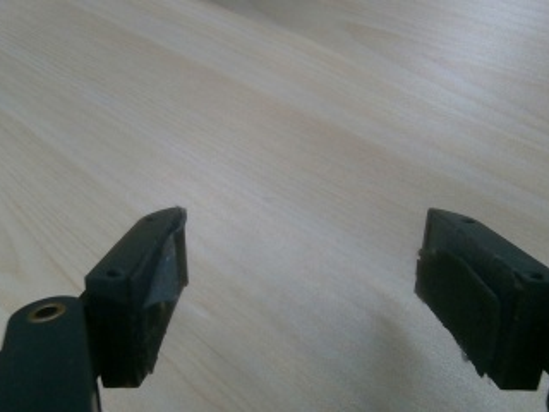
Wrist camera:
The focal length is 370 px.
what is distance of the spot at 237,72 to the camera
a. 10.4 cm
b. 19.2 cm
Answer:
b.
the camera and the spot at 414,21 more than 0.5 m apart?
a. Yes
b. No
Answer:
b.
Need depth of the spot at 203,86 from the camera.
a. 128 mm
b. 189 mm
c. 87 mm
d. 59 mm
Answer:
b.
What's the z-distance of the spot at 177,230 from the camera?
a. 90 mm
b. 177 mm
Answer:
a.
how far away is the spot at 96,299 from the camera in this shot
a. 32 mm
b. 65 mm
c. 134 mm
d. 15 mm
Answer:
b.
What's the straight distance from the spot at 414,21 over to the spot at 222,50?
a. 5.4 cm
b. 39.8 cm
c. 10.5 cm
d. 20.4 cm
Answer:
c.
